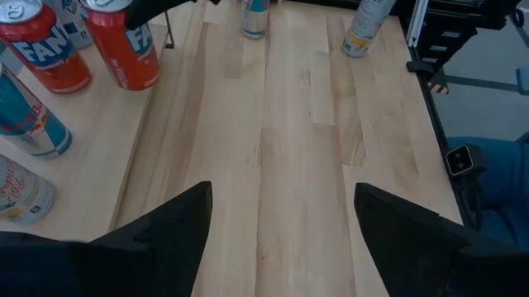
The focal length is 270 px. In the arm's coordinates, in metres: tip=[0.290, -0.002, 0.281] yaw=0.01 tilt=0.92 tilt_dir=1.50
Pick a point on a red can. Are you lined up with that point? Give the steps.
Red can: pixel (34, 34)
Where the gripper would land if lowered straight down: (252, 281)
Error right in the image ≈ -0.273 m
Error up in the image ≈ 0.240 m
Image right, in the arm's axes = (cos(yaw), sin(yaw)) = (cos(0.01), sin(0.01)) = (1.000, 0.010)
Image up, in the arm's axes = (-sin(yaw), cos(yaw)) = (-0.010, 1.000)
Move = error right × image right + error up × image up = -0.273 × (1.000, 0.010) + 0.240 × (-0.010, 1.000) = (-0.275, 0.237) m
Goal = tip + move = (0.290, -0.002) + (-0.275, 0.237) = (0.015, 0.235) m
Length of the move = √((-0.275)² + 0.237²) = 0.363 m
Lined up (within 0.02 m)? 0.363 ≥ 0.02, so no
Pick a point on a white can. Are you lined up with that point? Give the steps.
White can: pixel (26, 190)
Where the gripper would land if lowered straight down: (252, 281)
Error right in the image ≈ -0.248 m
Error up in the image ≈ 0.072 m
Image right, in the arm's axes = (cos(yaw), sin(yaw)) = (cos(0.01), sin(0.01)) = (1.000, 0.010)
Image up, in the arm's axes = (-sin(yaw), cos(yaw)) = (-0.010, 1.000)
Move = error right × image right + error up × image up = -0.248 × (1.000, 0.010) + 0.072 × (-0.010, 1.000) = (-0.249, 0.070) m
Goal = tip + move = (0.290, -0.002) + (-0.249, 0.070) = (0.041, 0.068) m
Length of the move = √((-0.249)² + 0.070²) = 0.259 m
Lined up (within 0.02 m)? 0.259 ≥ 0.02, so no
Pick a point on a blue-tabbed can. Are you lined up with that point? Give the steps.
Blue-tabbed can: pixel (31, 128)
Where the gripper would land if lowered straight down: (252, 281)
Error right in the image ≈ -0.259 m
Error up in the image ≈ 0.138 m
Image right, in the arm's axes = (cos(yaw), sin(yaw)) = (cos(0.01), sin(0.01)) = (1.000, 0.010)
Image up, in the arm's axes = (-sin(yaw), cos(yaw)) = (-0.010, 1.000)
Move = error right × image right + error up × image up = -0.259 × (1.000, 0.010) + 0.138 × (-0.010, 1.000) = (-0.260, 0.135) m
Goal = tip + move = (0.290, -0.002) + (-0.260, 0.135) = (0.030, 0.133) m
Length of the move = √((-0.260)² + 0.135²) = 0.293 m
Lined up (within 0.02 m)? 0.293 ≥ 0.02, so no
